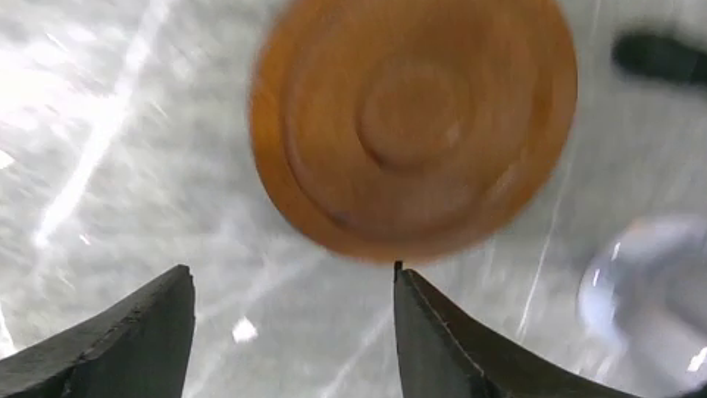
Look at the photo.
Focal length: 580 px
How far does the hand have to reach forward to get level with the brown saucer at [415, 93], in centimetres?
Approximately 6.7 centimetres.
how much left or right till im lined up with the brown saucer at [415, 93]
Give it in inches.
Right: 1.5 inches.
